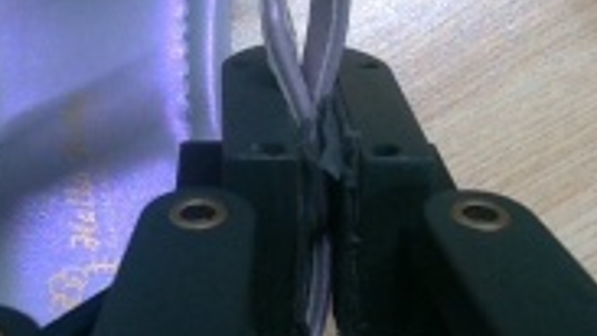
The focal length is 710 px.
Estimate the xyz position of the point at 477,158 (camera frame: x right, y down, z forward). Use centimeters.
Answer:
(3.7, -0.2, 15.1)

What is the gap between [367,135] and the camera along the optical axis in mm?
88

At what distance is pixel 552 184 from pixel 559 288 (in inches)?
3.59

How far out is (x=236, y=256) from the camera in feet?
0.23

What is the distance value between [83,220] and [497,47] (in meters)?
0.10

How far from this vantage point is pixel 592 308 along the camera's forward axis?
2.54 inches

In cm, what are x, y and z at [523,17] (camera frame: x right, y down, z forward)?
(5.1, -3.4, 16.1)

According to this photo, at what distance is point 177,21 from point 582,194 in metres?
0.09

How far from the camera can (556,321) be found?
0.06 metres

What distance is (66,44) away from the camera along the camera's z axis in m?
0.13

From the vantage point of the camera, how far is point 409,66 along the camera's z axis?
0.15 metres

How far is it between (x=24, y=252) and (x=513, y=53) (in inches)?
4.33

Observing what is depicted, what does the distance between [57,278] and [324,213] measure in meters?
0.05

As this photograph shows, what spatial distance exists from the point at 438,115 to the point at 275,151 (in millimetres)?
73

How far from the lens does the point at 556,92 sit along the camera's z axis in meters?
0.16

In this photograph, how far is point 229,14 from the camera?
0.455 ft

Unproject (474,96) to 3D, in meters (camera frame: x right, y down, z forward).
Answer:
(0.038, -0.016, 0.154)

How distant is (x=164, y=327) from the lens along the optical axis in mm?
61
